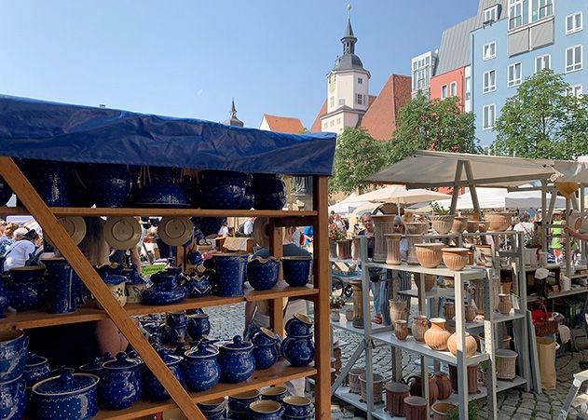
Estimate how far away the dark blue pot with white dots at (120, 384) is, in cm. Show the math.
Opposite edges: (120, 352), (120, 410)
Actual size ≈ 26.2 cm
Size in pixels = 410 - 352 = 58 px
Focal length ≈ 440 px
Depth = focal length * actual size / size in pixels = 440 * 26.2 / 58 = 198.8 cm
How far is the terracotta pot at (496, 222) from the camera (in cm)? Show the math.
Opposite edges: (484, 219), (512, 219)
Actual size ≈ 29.9 cm
Size in pixels = 512 - 484 = 28 px
Depth = focal length * actual size / size in pixels = 440 * 29.9 / 28 = 469.9 cm
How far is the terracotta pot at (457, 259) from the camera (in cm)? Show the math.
Opposite edges: (442, 258), (469, 258)
Actual size ≈ 21.5 cm
Size in pixels = 469 - 442 = 27 px
Depth = focal length * actual size / size in pixels = 440 * 21.5 / 27 = 350.4 cm
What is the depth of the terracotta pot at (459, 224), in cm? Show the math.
Opposite edges: (459, 216), (459, 233)
Actual size ≈ 16.9 cm
Size in pixels = 233 - 216 = 17 px
Depth = focal length * actual size / size in pixels = 440 * 16.9 / 17 = 437.4 cm
